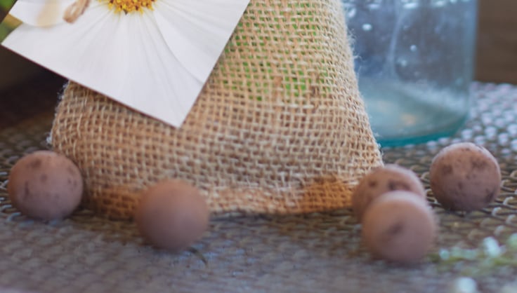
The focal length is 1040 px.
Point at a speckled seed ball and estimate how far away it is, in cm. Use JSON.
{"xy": [45, 186], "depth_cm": 29.2}
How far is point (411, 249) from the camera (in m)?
0.266
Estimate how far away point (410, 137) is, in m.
0.386
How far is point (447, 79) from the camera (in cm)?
39.9
